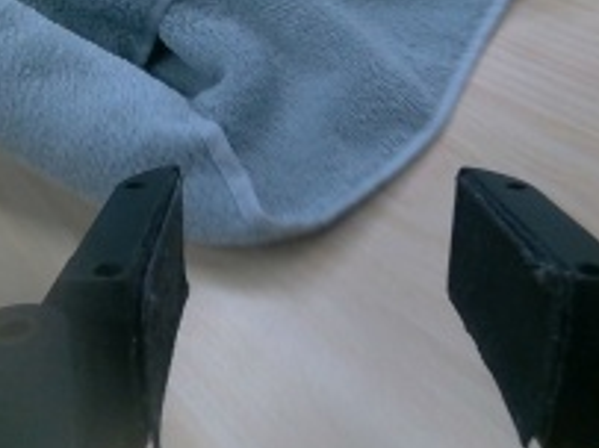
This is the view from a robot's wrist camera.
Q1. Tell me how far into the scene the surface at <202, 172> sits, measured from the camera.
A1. Looking through the camera, the surface at <202, 172> is about 20.1 cm away.

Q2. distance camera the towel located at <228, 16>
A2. From the viewpoint of this photo, the towel located at <228, 16> is 23.6 cm away.

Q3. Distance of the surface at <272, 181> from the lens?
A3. Measured from the camera, the surface at <272, 181> is 22.0 cm away.

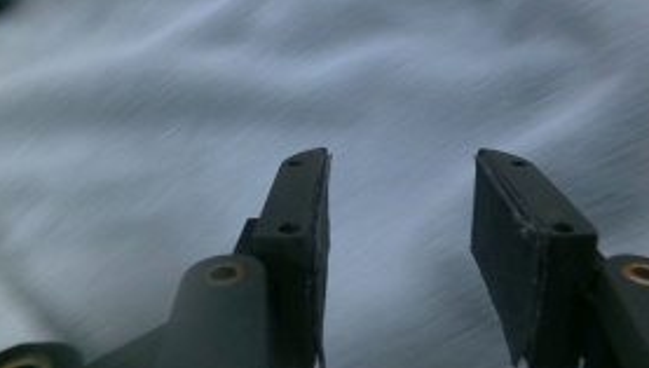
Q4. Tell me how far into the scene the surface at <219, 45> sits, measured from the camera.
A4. Looking through the camera, the surface at <219, 45> is about 27.2 cm away.

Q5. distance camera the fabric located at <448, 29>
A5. From the viewpoint of this photo, the fabric located at <448, 29> is 23.8 cm away.

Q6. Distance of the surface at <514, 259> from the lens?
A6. Measured from the camera, the surface at <514, 259> is 8.2 cm away.

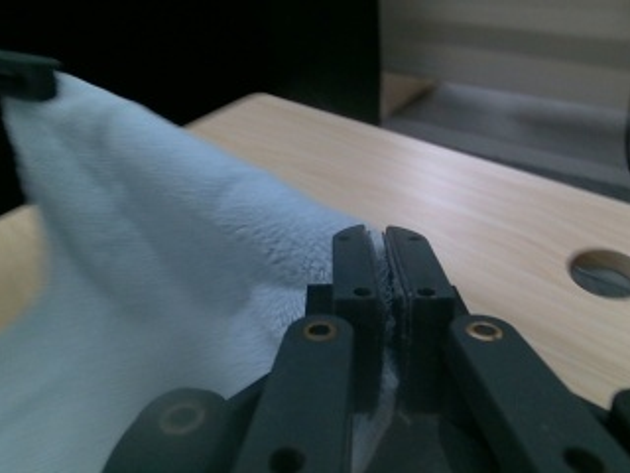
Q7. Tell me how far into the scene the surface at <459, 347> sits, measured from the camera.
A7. Looking through the camera, the surface at <459, 347> is about 6.5 cm away.

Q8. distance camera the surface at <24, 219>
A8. From the viewpoint of this photo, the surface at <24, 219> is 53.1 cm away.

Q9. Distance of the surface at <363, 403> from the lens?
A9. Measured from the camera, the surface at <363, 403> is 8.1 cm away.

